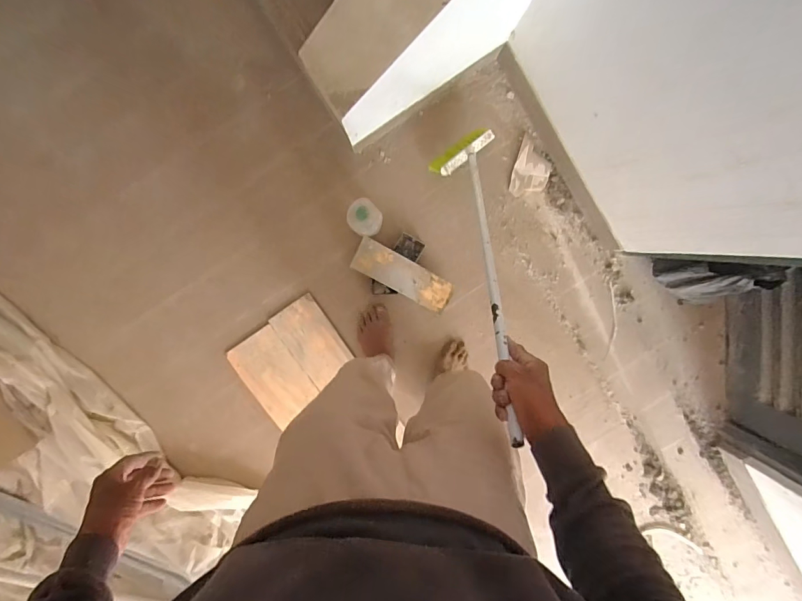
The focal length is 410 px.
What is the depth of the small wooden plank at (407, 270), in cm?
110.5
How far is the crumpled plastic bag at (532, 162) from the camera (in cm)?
110.7
